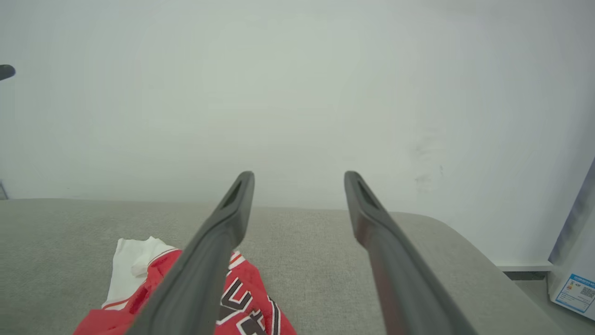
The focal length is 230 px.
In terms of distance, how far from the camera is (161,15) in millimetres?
556

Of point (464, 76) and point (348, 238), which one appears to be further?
point (464, 76)

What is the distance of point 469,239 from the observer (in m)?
0.716

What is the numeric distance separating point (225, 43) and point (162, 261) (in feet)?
1.733

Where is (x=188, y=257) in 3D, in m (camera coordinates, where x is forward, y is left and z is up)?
(0.068, 0.033, -0.028)

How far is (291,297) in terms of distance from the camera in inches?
10.96

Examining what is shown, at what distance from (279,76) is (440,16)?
1.385 ft

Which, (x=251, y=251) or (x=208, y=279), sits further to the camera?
(x=251, y=251)

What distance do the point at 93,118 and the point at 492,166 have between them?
3.842 feet

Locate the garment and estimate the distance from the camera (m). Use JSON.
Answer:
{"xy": [250, 298], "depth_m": 0.223}

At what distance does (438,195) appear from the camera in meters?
0.674

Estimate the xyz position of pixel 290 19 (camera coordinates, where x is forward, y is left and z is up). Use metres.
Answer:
(0.553, 0.017, 0.362)

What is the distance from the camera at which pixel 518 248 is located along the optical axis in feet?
2.381

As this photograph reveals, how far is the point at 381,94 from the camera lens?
59.6 centimetres

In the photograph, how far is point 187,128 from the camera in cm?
63.6

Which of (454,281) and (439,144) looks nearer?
(454,281)

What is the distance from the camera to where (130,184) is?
2.264 feet

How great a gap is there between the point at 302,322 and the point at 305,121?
0.476 m
